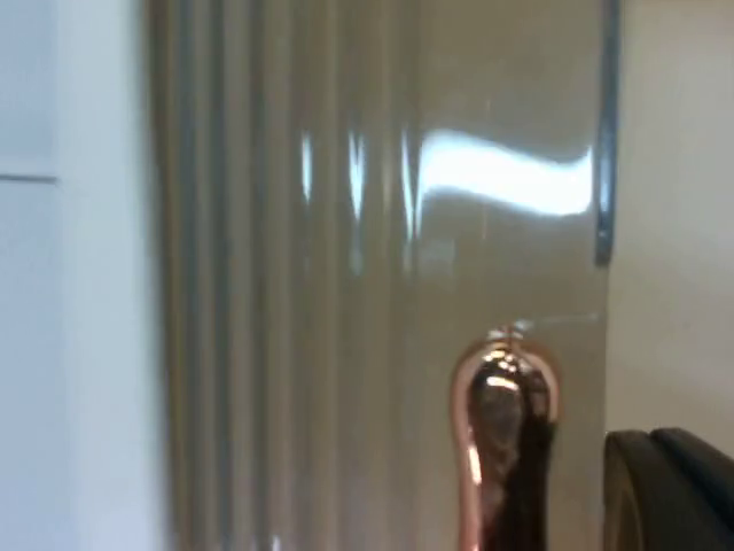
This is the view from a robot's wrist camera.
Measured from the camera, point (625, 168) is 325mm away.
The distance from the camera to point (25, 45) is 377mm.
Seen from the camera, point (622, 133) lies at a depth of 325mm.
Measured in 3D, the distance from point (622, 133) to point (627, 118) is 7mm.
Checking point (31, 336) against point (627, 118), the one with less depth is point (627, 118).
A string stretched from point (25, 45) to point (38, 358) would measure 181mm.
